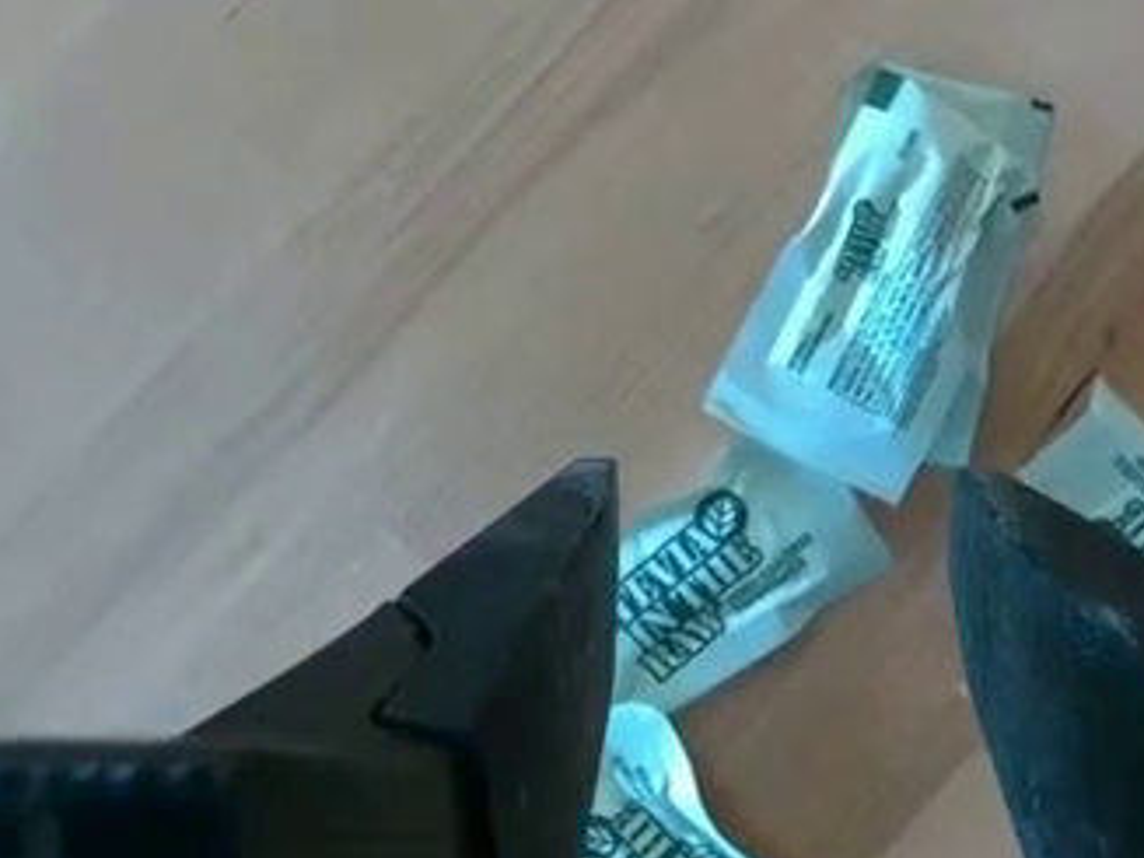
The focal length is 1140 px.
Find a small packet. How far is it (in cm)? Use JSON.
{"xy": [746, 551], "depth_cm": 18.6}
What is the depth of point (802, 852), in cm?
19.6
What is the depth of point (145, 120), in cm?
18.3
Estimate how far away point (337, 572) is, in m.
0.190
